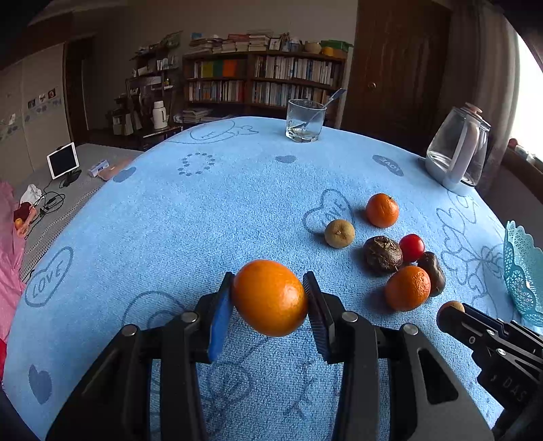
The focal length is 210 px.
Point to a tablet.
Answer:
(62, 162)

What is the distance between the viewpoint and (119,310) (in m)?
0.112

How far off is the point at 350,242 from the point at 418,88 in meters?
1.937

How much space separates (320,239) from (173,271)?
0.430ft

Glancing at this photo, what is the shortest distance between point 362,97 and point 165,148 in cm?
181.4

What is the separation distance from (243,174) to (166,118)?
1767mm

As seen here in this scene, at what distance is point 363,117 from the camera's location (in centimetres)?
155.9

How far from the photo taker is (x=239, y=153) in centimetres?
29.8

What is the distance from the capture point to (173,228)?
7.02 inches

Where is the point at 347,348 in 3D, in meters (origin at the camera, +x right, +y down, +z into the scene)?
(0.029, 0.046, 0.063)

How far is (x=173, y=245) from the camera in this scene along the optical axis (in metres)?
0.165

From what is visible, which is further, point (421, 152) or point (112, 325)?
point (421, 152)

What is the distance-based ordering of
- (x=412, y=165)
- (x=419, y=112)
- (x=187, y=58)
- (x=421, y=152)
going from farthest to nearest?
1. (x=187, y=58)
2. (x=421, y=152)
3. (x=419, y=112)
4. (x=412, y=165)

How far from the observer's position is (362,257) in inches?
6.99

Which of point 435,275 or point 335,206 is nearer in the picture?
point 435,275

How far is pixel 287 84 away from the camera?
150.6cm

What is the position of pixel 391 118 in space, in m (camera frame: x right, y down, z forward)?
(1.082, -0.932, 1.444)

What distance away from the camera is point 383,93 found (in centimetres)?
134.7
